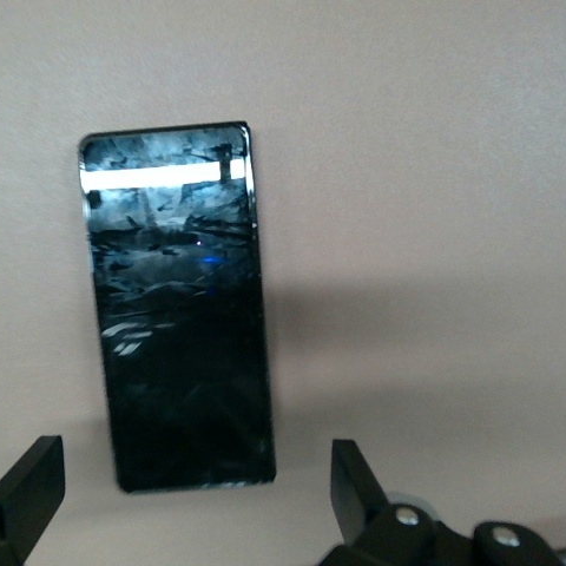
remaining fingertip advance to the phone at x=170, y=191 ... 3.2 cm
Aim at the phone image vertical direction ... Up
the phone horizontal side vs hand ... Left
